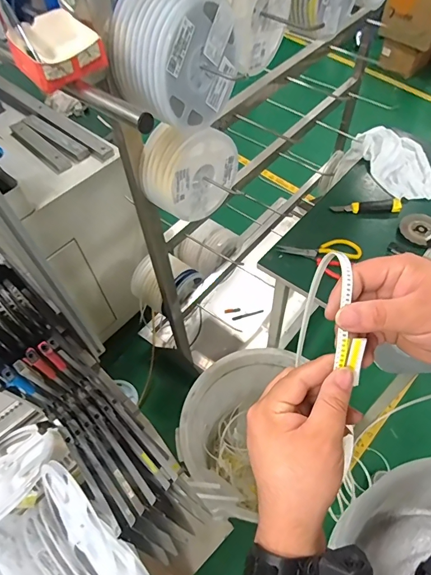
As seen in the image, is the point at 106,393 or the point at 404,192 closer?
the point at 106,393

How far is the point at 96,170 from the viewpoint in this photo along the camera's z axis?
1123mm

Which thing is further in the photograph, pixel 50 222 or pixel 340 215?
pixel 50 222

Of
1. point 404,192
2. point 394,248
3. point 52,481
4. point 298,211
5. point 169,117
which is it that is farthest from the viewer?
point 298,211

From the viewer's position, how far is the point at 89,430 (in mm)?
574

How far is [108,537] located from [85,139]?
3.450 feet

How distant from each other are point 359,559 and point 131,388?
1.396 m

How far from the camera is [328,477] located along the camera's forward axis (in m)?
0.243

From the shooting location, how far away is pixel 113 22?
0.567 metres

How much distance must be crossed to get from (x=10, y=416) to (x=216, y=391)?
0.673 metres

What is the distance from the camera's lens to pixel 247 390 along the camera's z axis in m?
1.248

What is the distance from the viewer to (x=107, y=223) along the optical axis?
125.2 cm

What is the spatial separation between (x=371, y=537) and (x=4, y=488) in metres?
0.493

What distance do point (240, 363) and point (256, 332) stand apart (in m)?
0.392

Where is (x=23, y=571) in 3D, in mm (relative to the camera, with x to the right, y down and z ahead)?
(-240, 358, 462)

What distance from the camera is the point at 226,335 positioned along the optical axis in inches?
59.98

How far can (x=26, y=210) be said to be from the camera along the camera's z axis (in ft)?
3.386

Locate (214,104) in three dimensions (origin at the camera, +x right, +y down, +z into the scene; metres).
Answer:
(0.002, -0.294, 0.663)

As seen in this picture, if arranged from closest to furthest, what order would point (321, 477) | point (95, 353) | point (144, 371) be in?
point (321, 477) < point (95, 353) < point (144, 371)

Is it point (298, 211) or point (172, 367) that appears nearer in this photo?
point (172, 367)

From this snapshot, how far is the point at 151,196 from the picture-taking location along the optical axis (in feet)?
2.540

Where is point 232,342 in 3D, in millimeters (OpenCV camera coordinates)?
(72, 229, 1519)

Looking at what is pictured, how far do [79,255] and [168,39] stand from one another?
0.808 m
